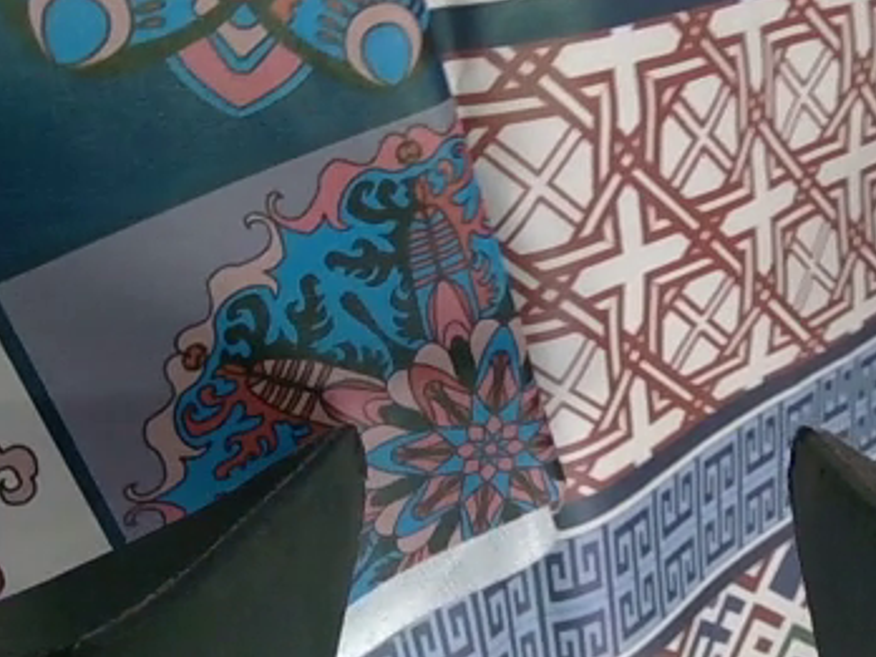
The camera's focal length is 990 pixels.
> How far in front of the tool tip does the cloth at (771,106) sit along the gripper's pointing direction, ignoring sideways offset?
3.2 inches
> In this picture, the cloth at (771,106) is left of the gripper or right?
right
